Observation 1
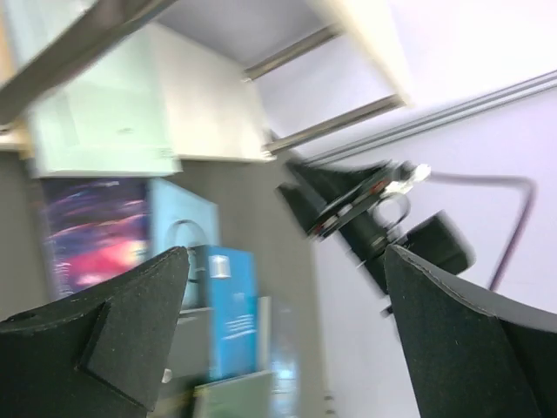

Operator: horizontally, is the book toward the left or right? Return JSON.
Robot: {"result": "left"}
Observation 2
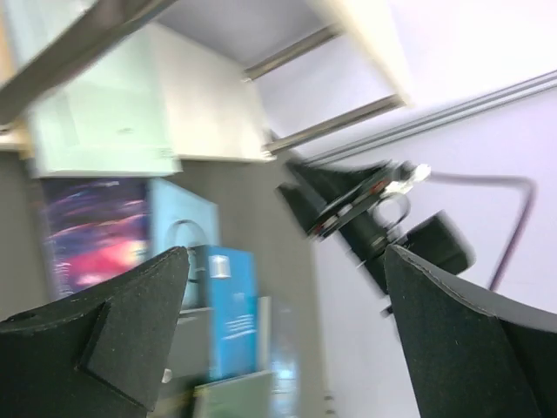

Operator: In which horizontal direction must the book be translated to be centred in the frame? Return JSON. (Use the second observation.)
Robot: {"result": "right"}
